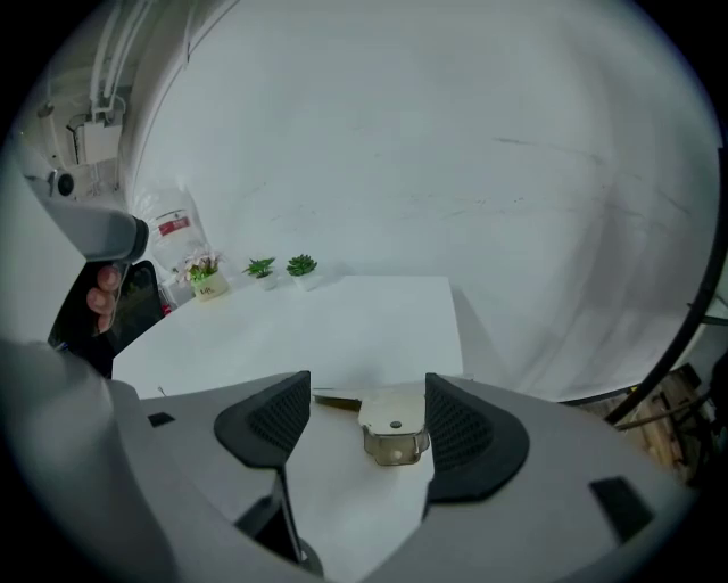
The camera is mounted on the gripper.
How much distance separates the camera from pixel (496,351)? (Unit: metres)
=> 0.486
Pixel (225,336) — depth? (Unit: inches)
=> 12.1
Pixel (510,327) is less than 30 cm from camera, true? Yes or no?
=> No.
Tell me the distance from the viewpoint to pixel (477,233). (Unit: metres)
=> 0.361
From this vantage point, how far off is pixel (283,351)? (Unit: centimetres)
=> 25.6
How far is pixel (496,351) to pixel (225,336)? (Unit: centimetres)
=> 77.8
